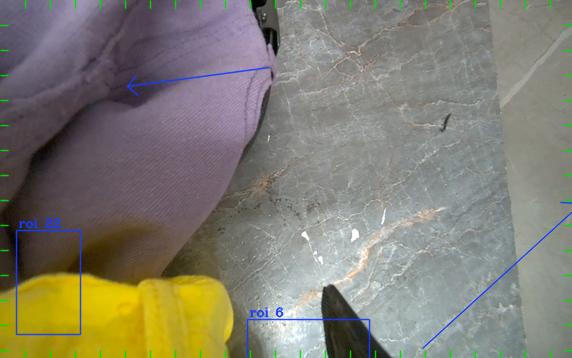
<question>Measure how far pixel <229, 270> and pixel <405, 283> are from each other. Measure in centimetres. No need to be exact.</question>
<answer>approx 16 cm</answer>
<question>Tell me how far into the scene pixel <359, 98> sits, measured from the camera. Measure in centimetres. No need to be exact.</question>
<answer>19 cm or so.</answer>
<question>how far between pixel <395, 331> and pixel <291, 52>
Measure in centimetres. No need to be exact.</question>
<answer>~26 cm</answer>
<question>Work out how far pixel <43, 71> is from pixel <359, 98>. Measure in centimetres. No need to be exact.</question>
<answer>About 21 cm, straight-line.</answer>
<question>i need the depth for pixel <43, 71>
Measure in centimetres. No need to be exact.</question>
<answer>I'd estimate 8 cm.</answer>
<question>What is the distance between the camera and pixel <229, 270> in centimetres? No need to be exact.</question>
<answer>That's 16 cm.</answer>
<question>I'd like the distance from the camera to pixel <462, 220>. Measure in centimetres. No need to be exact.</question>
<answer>The camera is 20 cm from pixel <462, 220>.</answer>
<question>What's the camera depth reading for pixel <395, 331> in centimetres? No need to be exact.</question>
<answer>Depth: 18 cm.</answer>
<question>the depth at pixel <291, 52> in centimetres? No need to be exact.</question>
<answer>It's 18 cm away.</answer>
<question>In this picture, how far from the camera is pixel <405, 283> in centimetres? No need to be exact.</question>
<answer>About 19 cm.</answer>
